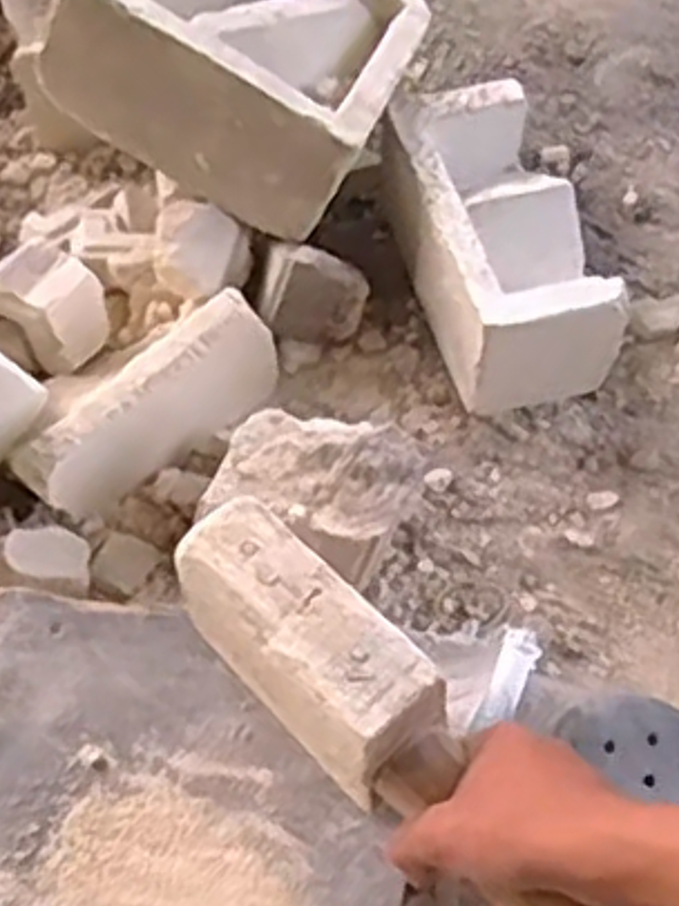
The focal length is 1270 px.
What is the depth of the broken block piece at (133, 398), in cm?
77.7
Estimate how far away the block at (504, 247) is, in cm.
84.6
